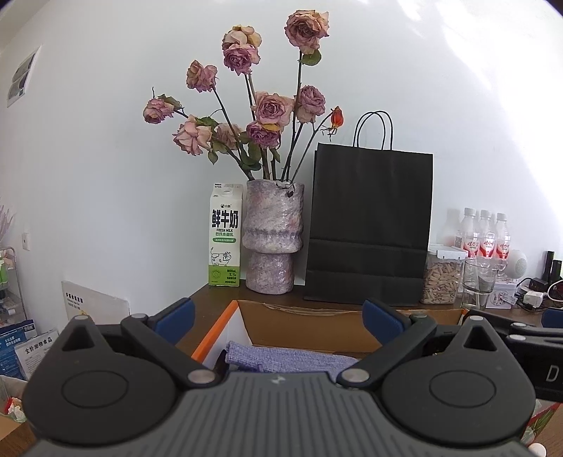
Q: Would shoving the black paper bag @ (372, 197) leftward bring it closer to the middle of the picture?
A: yes
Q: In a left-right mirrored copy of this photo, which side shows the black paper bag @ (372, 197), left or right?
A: left
